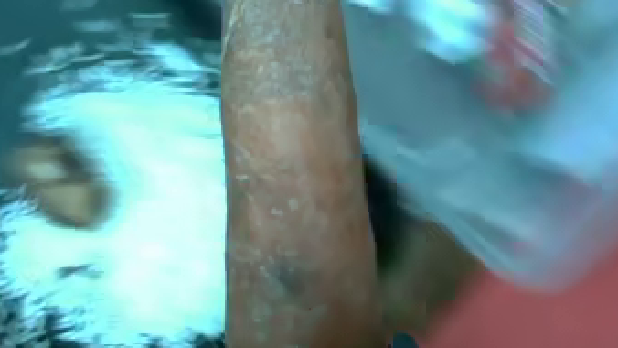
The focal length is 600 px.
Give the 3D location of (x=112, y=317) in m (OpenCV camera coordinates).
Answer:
(-0.090, 0.066, 0.273)

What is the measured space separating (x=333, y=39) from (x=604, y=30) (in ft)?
0.797

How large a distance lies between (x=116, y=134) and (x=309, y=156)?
0.203 meters

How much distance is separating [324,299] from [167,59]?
209 millimetres

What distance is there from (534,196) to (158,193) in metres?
0.176

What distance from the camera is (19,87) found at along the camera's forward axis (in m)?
0.260

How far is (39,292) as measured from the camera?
0.268 meters

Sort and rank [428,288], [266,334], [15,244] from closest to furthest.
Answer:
[266,334] → [15,244] → [428,288]

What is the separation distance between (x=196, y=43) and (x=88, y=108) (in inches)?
2.21

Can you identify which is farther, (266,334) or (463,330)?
(463,330)

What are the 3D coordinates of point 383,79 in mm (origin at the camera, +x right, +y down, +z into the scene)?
(34, -44, 275)

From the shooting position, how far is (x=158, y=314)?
0.275 meters

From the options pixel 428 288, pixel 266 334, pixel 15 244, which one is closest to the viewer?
pixel 266 334

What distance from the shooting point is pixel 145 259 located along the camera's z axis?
272 millimetres

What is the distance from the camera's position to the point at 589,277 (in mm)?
301

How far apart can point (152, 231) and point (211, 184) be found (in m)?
0.034

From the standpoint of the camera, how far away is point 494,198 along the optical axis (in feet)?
0.934

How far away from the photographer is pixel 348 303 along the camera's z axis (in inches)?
3.18

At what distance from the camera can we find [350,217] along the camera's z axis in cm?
8.4

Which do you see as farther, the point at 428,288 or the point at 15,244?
the point at 428,288

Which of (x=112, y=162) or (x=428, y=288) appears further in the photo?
(x=428, y=288)

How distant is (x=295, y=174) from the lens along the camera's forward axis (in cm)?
8.2

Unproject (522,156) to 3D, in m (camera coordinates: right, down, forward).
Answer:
(0.102, -0.008, 0.285)
